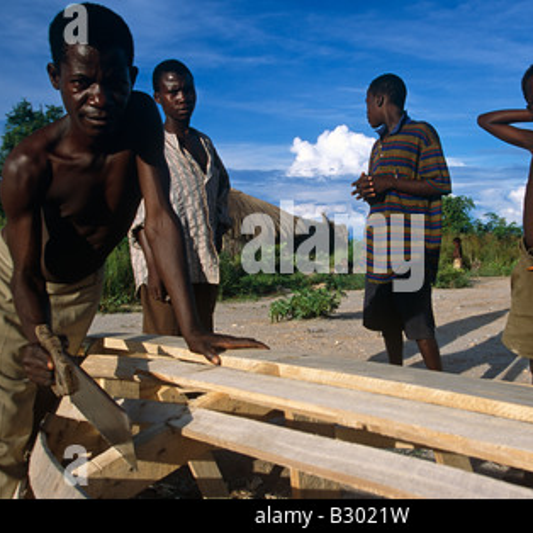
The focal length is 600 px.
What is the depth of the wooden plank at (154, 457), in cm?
162.3
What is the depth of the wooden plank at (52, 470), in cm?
142.7
